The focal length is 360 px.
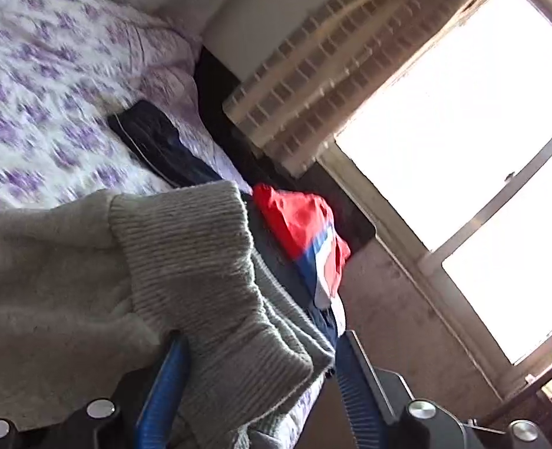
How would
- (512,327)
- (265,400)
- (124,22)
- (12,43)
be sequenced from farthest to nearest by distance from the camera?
1. (512,327)
2. (124,22)
3. (12,43)
4. (265,400)

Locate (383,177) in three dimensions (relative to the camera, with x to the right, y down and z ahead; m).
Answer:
(0.348, -0.157, 1.142)

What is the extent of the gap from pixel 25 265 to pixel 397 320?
1.08m

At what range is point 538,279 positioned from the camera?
0.98m

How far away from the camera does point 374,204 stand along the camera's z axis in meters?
1.12

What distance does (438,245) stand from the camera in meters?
1.08

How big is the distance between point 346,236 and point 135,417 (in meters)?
0.99

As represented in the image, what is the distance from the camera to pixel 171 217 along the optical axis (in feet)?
0.34

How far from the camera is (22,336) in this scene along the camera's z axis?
9.0 cm

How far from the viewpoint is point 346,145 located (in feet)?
3.79

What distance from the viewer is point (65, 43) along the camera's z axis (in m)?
0.55

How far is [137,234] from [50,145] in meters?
0.42

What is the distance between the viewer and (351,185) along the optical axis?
1.14m

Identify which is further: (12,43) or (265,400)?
(12,43)

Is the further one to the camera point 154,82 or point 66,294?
point 154,82

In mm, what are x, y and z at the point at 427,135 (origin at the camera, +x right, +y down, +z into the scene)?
(493, -295, 1090)

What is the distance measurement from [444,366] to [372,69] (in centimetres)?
92.5

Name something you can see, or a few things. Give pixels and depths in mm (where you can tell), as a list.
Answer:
- dark garment (160, 140): 637 mm
- grey pants (29, 300): 103 mm
- window (501, 158)
- red-and-blue garment (300, 223): 564 mm
